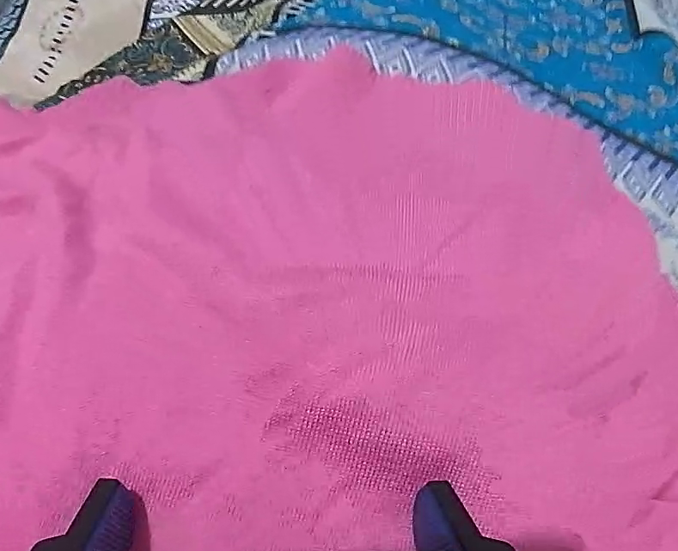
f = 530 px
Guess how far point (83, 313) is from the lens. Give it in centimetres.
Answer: Roughly 13.6 cm.
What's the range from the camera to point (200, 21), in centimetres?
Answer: Roughly 34.1 cm.
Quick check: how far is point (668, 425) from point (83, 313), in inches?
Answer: Roughly 6.8 in.
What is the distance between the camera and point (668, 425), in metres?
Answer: Roughly 0.131 m.
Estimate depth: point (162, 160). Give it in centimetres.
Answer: Roughly 17.4 cm.
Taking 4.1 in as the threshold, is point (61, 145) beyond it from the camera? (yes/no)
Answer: Yes.
